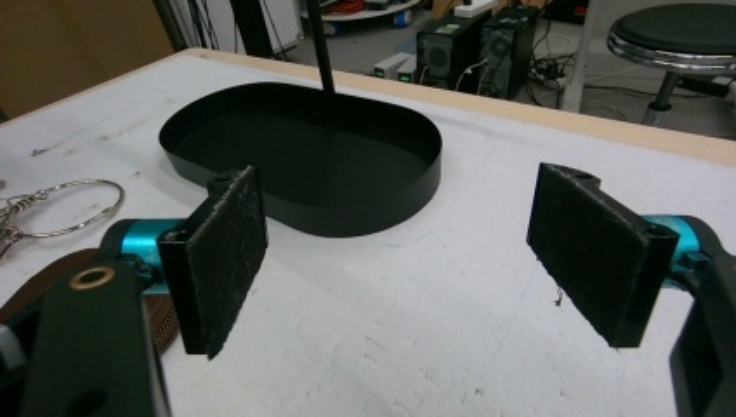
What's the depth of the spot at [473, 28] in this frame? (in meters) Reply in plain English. The estimated depth of the spot at [473, 28] from the camera is 1.530 m.
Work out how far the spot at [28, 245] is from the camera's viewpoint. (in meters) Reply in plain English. The spot at [28, 245] has a depth from the camera of 0.312 m.
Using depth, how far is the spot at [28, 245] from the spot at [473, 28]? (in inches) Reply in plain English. Straight-line distance, the spot at [28, 245] to the spot at [473, 28]: 63.1 in.
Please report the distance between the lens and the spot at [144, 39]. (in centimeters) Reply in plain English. Measured from the camera, the spot at [144, 39] is 168.7 cm away.
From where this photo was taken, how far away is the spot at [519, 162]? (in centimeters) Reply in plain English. The depth of the spot at [519, 162] is 31.8 cm.
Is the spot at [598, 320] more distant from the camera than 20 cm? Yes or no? No
